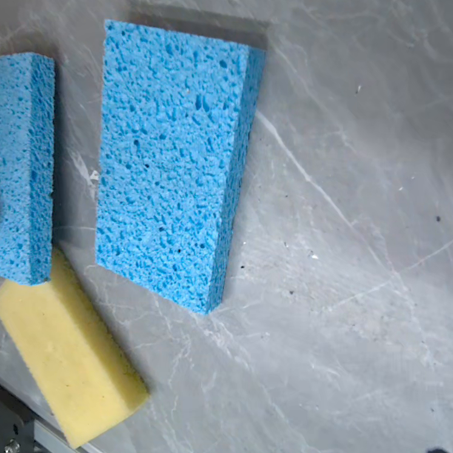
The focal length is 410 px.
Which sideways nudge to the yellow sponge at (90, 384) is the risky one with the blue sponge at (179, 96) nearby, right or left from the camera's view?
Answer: Right.
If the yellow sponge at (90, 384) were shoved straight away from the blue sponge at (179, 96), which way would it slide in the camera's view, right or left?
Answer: Left.
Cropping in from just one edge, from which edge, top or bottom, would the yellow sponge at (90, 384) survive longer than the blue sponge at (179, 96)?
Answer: Top.
